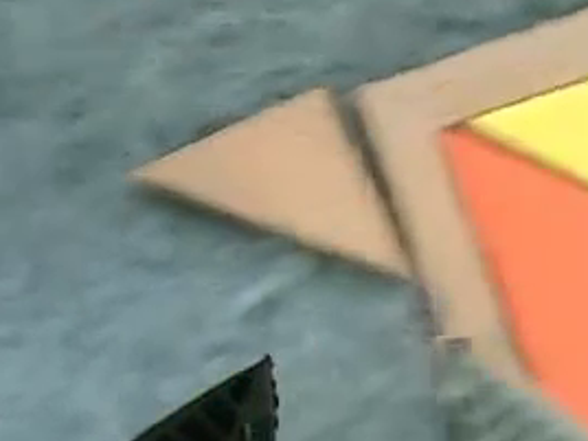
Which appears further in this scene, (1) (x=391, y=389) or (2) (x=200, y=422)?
(1) (x=391, y=389)

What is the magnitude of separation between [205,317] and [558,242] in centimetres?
6.2

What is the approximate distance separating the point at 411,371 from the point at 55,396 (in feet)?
0.21

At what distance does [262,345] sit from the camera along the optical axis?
174 mm

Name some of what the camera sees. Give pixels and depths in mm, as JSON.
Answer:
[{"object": "tan triangle", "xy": [277, 172], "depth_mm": 160}]

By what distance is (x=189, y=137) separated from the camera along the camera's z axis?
169 mm

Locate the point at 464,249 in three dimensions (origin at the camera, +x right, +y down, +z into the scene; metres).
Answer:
(0.028, 0.005, 0.161)

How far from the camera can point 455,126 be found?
0.516ft

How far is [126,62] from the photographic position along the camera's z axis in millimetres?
168

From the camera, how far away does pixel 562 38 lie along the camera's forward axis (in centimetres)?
15.2

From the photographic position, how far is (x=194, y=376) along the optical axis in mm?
177

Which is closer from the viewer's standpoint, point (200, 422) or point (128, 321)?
point (200, 422)

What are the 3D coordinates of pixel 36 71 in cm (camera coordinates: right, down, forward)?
(-4.3, -2.5, 17.0)

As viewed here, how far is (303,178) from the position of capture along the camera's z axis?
6.30 inches

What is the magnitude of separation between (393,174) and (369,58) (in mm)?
20

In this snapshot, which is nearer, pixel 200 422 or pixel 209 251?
pixel 200 422

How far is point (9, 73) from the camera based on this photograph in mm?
170

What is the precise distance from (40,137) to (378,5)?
61mm
